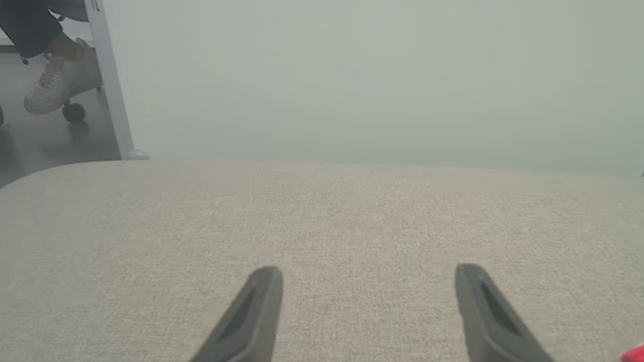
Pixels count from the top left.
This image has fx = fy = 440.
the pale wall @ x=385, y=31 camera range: 0.738 m
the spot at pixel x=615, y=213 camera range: 0.379 m
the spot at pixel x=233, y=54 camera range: 0.775 m
